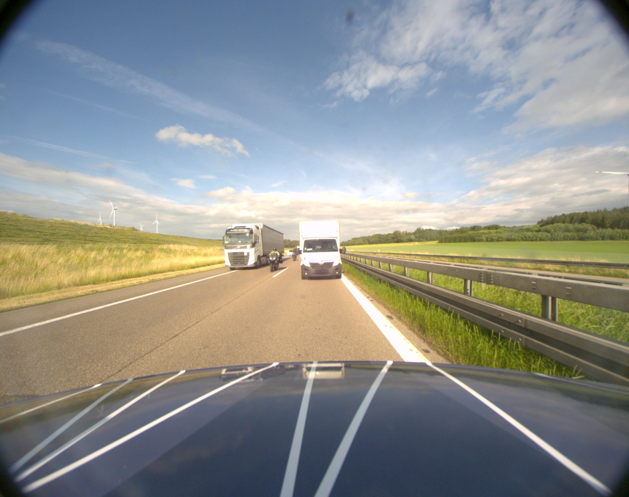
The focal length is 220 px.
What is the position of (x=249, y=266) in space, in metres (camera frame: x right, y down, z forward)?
(-5.22, 1.24, 17.29)

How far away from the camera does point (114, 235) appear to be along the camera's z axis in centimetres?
5158

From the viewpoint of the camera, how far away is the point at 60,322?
5.73 meters

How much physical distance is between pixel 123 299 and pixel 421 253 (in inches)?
1457

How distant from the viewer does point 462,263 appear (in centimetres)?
2325

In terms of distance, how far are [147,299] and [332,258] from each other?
7.69 metres

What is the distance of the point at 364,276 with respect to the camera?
1005cm

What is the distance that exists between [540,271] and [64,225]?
87.0m

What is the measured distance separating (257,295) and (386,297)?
454 centimetres

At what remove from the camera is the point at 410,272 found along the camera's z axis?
220 inches

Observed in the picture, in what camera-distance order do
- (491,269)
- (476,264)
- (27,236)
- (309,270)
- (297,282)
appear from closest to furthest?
(309,270) → (297,282) → (491,269) → (476,264) → (27,236)

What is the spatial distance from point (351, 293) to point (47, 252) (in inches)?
1197

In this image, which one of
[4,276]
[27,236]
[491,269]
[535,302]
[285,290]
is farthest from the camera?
[27,236]

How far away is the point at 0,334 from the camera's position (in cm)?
496

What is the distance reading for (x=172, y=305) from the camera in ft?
23.2

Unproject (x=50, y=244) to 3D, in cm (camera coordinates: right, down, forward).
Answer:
(-3240, -77, 2693)

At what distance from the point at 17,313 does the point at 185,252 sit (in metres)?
35.9

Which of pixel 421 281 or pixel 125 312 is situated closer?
pixel 421 281

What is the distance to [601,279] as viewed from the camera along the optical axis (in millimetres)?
11293

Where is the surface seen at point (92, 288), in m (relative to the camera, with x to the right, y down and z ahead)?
(-11.57, 1.94, 11.44)

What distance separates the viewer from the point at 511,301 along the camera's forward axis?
2.63 meters

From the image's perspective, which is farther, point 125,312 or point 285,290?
point 285,290

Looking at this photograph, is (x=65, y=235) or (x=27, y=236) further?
(x=65, y=235)
